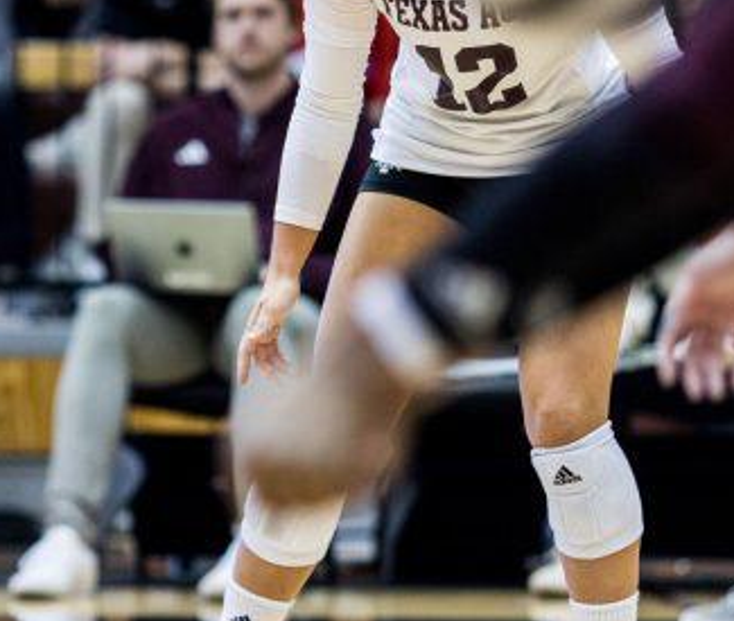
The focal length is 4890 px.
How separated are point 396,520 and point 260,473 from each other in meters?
10.5

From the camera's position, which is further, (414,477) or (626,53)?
(414,477)

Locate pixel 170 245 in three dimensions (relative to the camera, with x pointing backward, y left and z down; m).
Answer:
(-13.91, 0.56, -0.19)

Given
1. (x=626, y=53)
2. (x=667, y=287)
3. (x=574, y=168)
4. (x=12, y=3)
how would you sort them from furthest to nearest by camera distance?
1. (x=12, y=3)
2. (x=667, y=287)
3. (x=626, y=53)
4. (x=574, y=168)

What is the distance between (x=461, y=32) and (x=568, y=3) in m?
4.04

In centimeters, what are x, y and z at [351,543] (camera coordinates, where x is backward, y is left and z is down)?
(-1561, 5, 74)

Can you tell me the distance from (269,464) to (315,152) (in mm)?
4340

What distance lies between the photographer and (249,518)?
8220 mm

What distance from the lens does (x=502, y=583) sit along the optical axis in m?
14.3

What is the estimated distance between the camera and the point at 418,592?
1364 cm

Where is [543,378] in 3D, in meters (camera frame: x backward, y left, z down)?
(-8.09, -0.29, 0.11)

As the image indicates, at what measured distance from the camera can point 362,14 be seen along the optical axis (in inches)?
326

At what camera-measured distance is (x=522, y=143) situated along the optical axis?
8167mm

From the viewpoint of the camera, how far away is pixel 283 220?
826 cm

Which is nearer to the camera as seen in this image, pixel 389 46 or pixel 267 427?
pixel 267 427

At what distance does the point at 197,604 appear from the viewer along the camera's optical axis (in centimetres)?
1292

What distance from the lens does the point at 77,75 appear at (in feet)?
54.3

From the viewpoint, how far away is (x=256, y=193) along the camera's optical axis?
1401 cm

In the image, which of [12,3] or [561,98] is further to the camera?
[12,3]

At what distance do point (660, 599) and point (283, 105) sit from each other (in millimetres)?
1918

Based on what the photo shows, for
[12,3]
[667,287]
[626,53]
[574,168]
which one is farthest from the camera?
[12,3]

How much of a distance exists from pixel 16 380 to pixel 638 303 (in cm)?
284

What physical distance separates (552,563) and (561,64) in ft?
19.2
